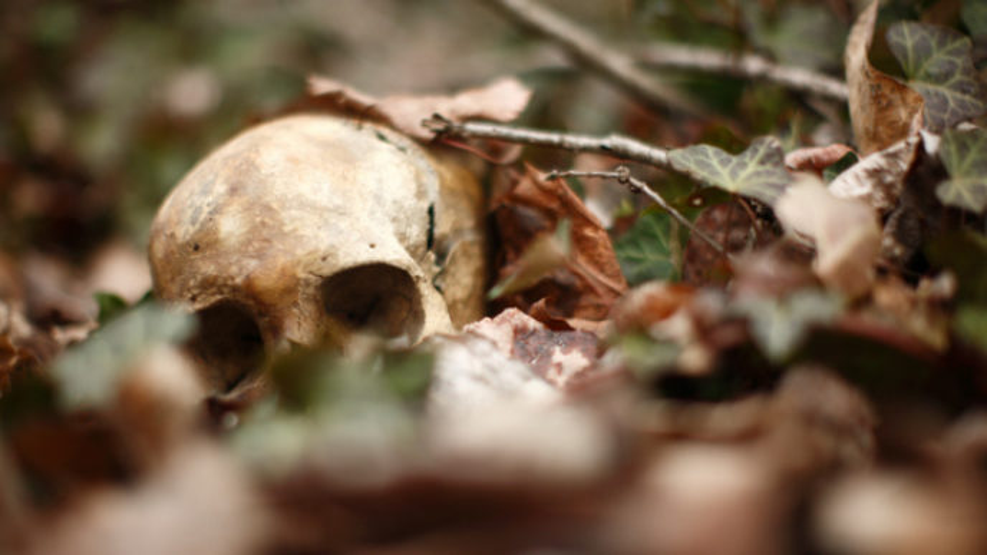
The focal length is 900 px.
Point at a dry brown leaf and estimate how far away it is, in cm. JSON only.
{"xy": [423, 105], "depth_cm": 47.1}
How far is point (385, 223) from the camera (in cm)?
41.0
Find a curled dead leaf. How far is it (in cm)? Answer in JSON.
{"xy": [583, 260], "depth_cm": 42.6}
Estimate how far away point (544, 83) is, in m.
0.64
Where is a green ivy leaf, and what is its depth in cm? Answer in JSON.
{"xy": [115, 353], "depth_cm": 32.4}
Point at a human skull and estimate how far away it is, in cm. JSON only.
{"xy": [319, 241], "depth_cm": 39.3}
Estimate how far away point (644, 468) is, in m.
0.26
